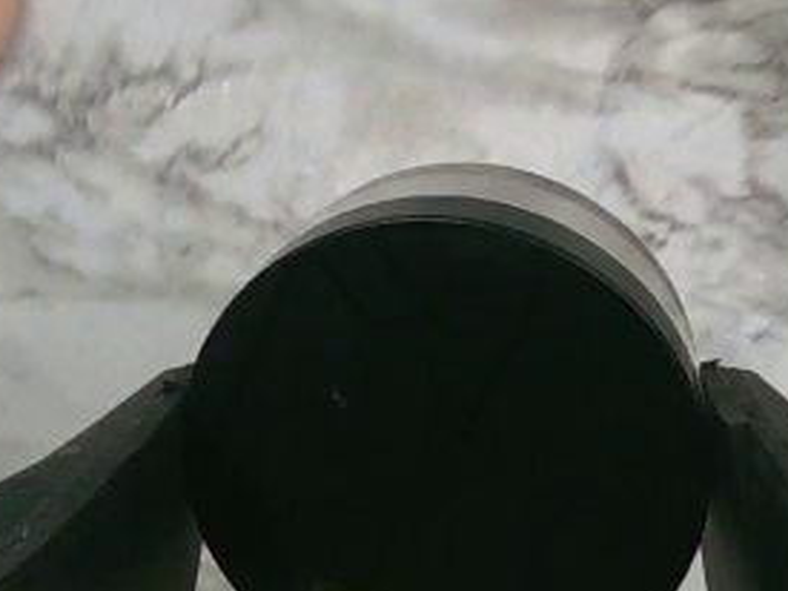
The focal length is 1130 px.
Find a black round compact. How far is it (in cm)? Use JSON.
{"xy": [445, 420], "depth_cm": 12.8}
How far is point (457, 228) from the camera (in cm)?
12.4
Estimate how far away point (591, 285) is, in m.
0.124
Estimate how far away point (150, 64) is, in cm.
34.4
